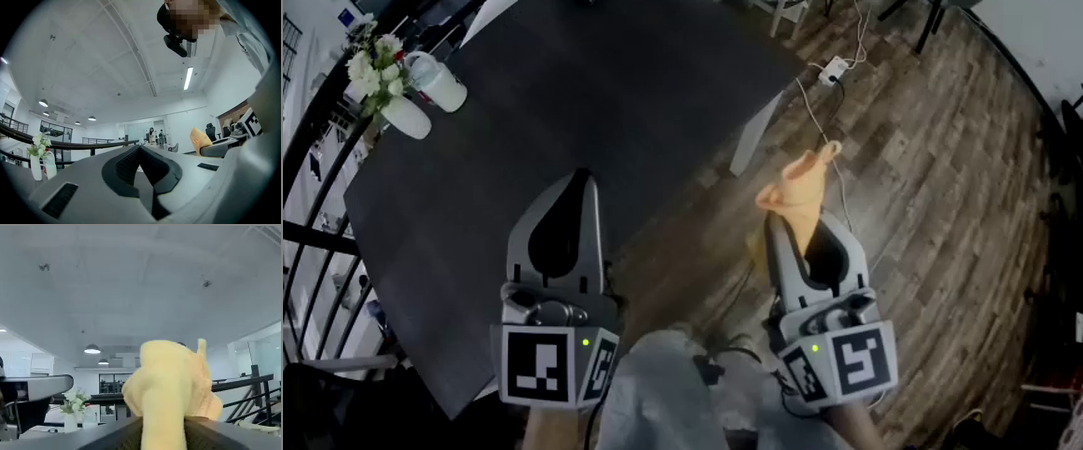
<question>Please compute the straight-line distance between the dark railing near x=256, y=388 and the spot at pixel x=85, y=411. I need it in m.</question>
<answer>Just about 3.94 m.</answer>
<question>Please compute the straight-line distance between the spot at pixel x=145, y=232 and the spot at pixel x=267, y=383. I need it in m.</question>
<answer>Just about 3.06 m.</answer>
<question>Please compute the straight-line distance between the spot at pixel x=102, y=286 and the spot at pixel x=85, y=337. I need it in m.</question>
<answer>Just about 3.23 m.</answer>
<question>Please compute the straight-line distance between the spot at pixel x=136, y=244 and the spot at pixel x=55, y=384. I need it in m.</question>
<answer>Just about 2.88 m.</answer>
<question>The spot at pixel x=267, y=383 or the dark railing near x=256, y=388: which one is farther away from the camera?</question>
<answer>The farther one is the dark railing near x=256, y=388.</answer>
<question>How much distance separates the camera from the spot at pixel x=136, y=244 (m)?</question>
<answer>Maybe 2.42 m.</answer>
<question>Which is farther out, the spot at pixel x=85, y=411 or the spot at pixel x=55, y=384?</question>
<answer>I'd go with the spot at pixel x=85, y=411.</answer>
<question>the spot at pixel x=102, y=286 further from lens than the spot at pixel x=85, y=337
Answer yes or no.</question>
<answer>no</answer>
